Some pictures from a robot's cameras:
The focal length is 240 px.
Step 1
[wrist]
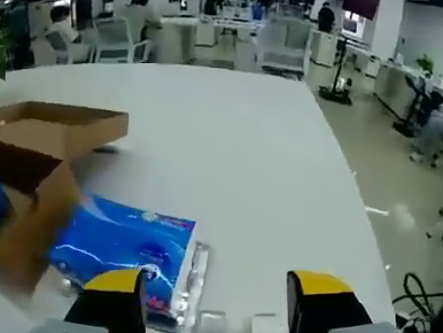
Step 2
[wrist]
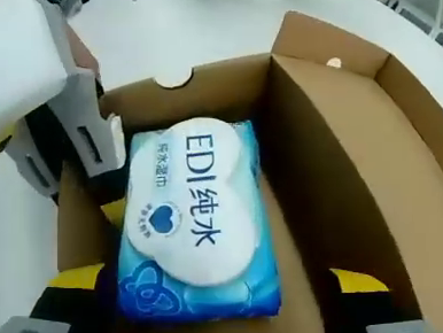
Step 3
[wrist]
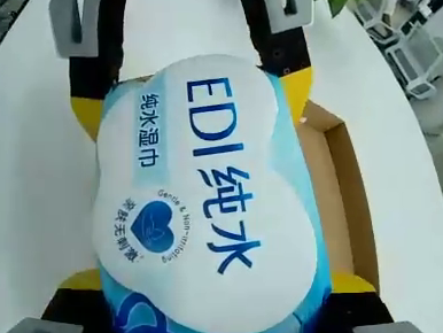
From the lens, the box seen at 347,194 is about 0.331 m away.
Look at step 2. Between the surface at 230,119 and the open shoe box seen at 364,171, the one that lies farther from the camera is the surface at 230,119.
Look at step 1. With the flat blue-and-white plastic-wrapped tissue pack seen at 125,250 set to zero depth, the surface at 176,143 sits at 0.263 m.
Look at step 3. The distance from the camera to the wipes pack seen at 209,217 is 0.077 m.
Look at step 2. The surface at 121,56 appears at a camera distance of 0.343 m.
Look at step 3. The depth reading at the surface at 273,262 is 0.071 m.
